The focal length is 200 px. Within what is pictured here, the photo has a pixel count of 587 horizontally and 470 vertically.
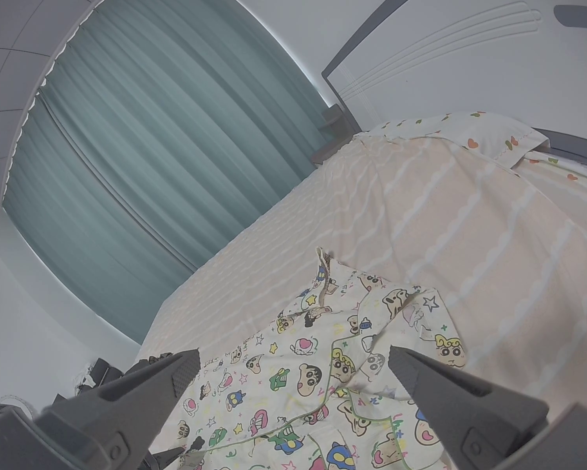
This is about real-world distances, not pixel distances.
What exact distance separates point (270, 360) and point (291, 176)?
1.414 meters

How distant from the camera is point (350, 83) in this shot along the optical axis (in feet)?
2.927

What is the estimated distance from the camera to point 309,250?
583 millimetres

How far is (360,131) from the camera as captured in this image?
1156mm

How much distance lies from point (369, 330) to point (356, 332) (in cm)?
2.2

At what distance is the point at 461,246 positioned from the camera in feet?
0.835

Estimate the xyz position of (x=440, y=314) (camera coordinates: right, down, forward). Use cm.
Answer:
(19.4, 10.0, 21.9)

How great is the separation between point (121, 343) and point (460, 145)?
3.223m

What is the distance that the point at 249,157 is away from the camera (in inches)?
57.73

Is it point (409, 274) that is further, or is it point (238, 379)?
point (238, 379)

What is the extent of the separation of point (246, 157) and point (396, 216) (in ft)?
4.406

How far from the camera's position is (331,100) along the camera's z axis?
4.071 ft

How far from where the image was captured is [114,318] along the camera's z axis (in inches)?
71.63

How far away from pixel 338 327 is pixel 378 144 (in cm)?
50.7

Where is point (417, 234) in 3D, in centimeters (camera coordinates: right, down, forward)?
(21.4, -0.3, 32.0)

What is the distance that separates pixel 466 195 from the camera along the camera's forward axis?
0.274 metres

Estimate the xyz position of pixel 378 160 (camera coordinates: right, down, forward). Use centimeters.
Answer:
(21.3, -18.8, 47.5)

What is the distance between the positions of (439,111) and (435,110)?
0.058 ft

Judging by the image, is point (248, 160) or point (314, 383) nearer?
point (314, 383)

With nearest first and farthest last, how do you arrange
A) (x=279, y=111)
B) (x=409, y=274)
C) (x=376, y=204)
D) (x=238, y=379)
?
(x=409, y=274)
(x=238, y=379)
(x=376, y=204)
(x=279, y=111)

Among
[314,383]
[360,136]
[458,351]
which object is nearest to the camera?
[458,351]

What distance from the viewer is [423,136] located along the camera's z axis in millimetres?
379
